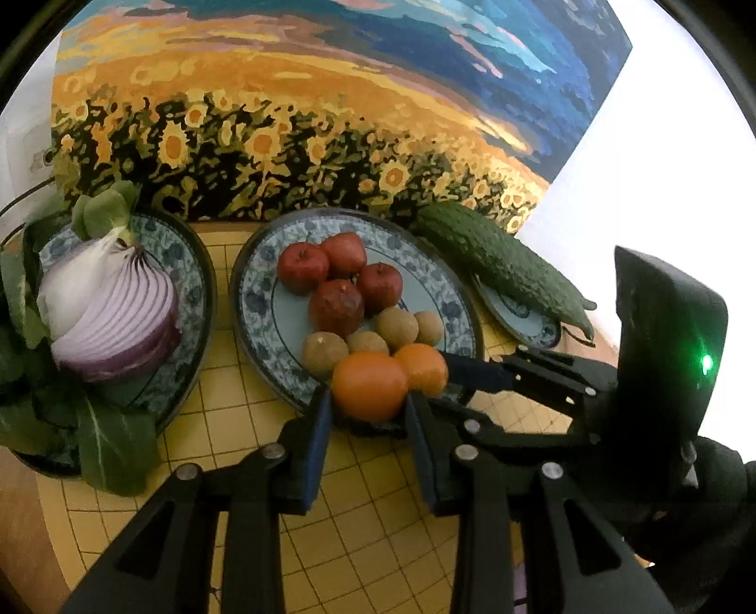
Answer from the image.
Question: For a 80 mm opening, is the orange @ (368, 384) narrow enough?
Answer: Yes.

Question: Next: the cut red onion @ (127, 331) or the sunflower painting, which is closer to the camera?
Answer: The cut red onion.

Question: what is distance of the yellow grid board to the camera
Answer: ~115 mm.

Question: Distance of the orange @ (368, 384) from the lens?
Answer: ~114 mm.

